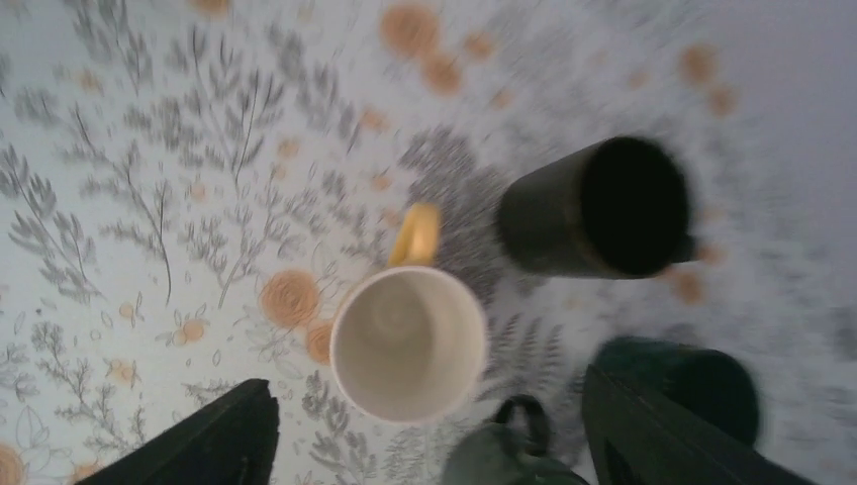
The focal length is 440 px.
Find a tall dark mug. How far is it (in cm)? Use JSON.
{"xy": [593, 214], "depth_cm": 31.7}
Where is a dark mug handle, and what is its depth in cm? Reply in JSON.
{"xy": [521, 401], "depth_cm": 27.3}
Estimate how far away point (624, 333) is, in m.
0.363
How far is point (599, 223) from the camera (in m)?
0.312
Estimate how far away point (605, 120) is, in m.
0.368
